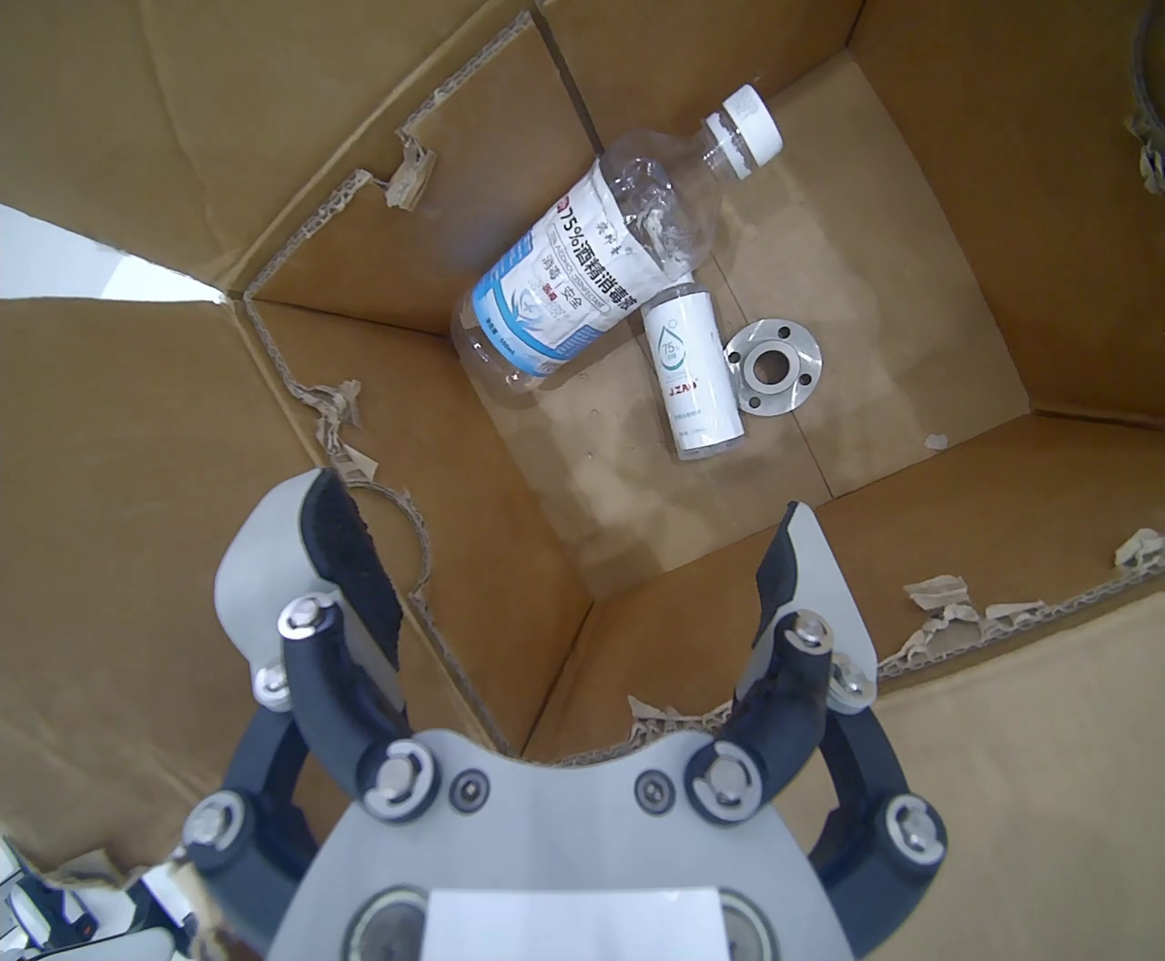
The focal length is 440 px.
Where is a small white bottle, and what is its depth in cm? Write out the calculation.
Pixel: (695, 369)
Edges: (658, 379), (726, 361)
Span in pixels = sqrt((726 - 658)^2 + (379 - 361)^2) = 70 px
Physical span: about 3.9 cm
Distance from the camera = focal length * physical span / span in pixels = 440 * 3.9 / 70 = 24.5 cm
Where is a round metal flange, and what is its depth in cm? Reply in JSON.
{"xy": [774, 365], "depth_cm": 25.5}
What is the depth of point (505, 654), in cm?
22.2
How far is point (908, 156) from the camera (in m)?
0.22
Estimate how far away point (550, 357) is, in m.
0.24
